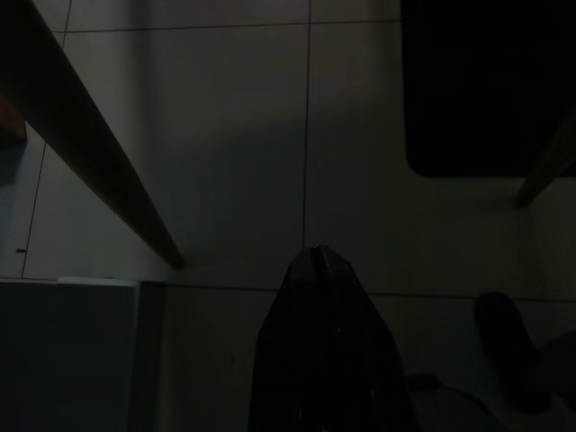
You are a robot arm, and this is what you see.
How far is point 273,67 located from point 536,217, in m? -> About 0.588 m
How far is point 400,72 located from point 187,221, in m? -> About 0.523 m
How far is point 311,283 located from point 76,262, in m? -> About 0.750 m
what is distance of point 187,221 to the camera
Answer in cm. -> About 69.3 cm
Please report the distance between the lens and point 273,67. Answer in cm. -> About 74.9 cm
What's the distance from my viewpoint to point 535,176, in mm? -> About 583 mm
